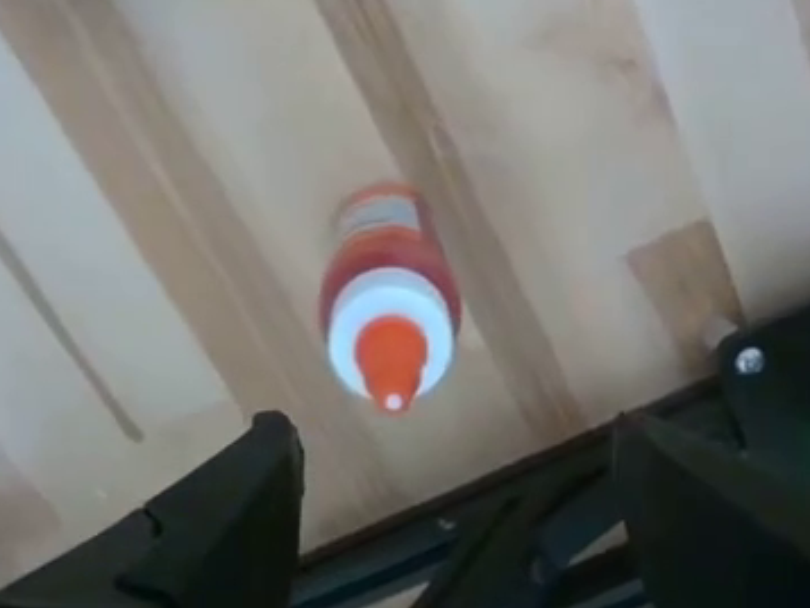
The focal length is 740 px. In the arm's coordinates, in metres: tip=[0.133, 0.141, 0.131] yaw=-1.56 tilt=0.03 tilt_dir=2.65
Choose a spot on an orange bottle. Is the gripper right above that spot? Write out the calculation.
Orange bottle: at (391, 307)
Going straight down, the gripper lands at: (443, 301)
Error right in the image ≈ -0.011 m
Error up in the image ≈ 0.000 m
Image right, in the arm's axes = (cos(yaw), sin(yaw)) = (cos(-1.56), sin(-1.56)) = (0.011, -1.000)
Image up, in the arm's axes = (-sin(yaw), cos(yaw)) = (1.000, 0.011)
Move = error right × image right + error up × image up = -0.011 × (0.011, -1.000) + 0.000 × (1.000, 0.011) = (0.000, 0.011) m
New position = tip + move = (0.133, 0.141) + (0.000, 0.011) = (0.133, 0.152) m
Length of the move = √(0.000² + 0.011²) = 0.011 m
Lined up (within 0.02 m)? 0.011 < 0.02, so yes
